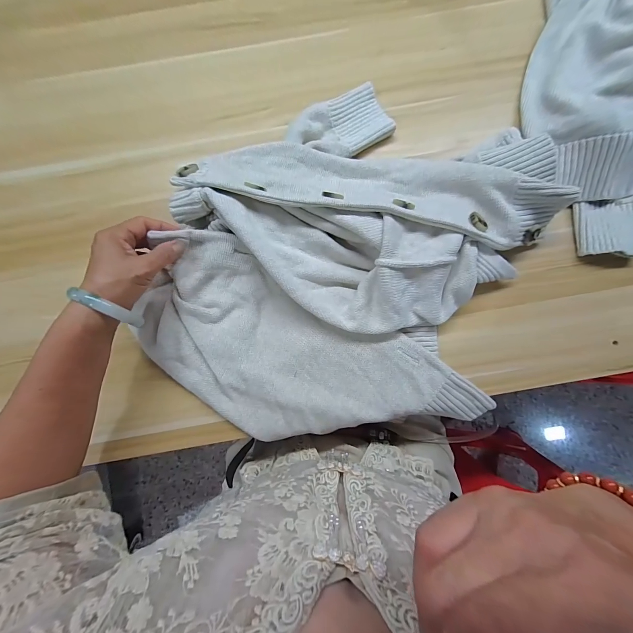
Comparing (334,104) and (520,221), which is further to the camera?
(334,104)

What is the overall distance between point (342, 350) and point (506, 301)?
23.1 centimetres

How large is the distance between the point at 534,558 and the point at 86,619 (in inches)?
9.66

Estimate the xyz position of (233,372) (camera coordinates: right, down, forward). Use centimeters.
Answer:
(-10.4, 7.1, 36.0)

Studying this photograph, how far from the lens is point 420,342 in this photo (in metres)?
0.37

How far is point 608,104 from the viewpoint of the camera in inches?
14.17

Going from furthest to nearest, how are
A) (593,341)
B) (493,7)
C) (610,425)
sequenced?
1. (610,425)
2. (493,7)
3. (593,341)

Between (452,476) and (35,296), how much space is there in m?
0.69

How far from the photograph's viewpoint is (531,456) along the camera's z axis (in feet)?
2.89

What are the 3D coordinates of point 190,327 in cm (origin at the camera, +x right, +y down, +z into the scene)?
(-15.7, 1.3, 35.7)

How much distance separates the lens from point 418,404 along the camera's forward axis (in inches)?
14.18

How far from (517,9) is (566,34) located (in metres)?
0.09

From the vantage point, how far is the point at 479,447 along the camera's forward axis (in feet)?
3.37

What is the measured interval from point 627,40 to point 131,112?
2.244 feet

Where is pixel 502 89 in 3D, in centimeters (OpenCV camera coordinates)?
(26.7, -32.5, 41.1)

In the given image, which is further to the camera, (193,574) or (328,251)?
(328,251)

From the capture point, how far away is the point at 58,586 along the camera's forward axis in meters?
0.20

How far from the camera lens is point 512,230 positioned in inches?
13.30

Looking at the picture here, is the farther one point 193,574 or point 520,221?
point 520,221

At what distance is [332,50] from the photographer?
42.5 centimetres

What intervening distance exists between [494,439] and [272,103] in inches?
45.42

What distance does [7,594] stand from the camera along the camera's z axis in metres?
0.19

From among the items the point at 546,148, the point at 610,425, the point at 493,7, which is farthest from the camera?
the point at 610,425
